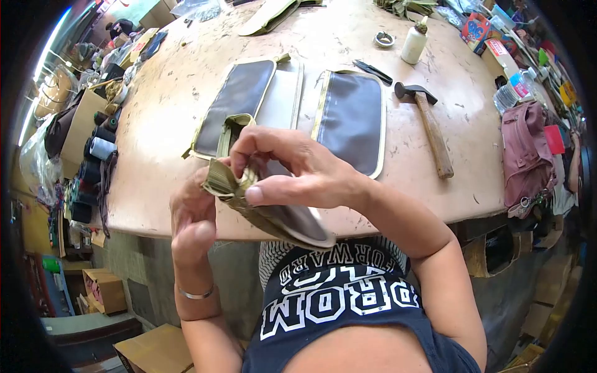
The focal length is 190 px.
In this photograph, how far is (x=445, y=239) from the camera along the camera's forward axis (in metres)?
0.20

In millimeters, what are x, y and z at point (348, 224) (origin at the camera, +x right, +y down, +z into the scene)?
(73, 57, 293)

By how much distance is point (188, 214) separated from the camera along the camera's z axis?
134mm

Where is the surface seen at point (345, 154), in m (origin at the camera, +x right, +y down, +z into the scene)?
(0.068, -0.055, 0.299)

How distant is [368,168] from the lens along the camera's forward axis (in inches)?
11.71

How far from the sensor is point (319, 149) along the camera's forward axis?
0.14m

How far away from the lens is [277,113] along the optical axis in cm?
32.5

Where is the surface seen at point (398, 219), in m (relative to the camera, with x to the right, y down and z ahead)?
(0.104, 0.034, 0.186)

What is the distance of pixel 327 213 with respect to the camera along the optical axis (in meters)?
0.30

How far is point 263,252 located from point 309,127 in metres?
0.32

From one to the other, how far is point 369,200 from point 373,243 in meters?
0.23

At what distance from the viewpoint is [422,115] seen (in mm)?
297

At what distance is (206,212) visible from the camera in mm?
171

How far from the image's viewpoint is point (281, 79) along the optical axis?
328mm

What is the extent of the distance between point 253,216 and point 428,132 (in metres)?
0.33
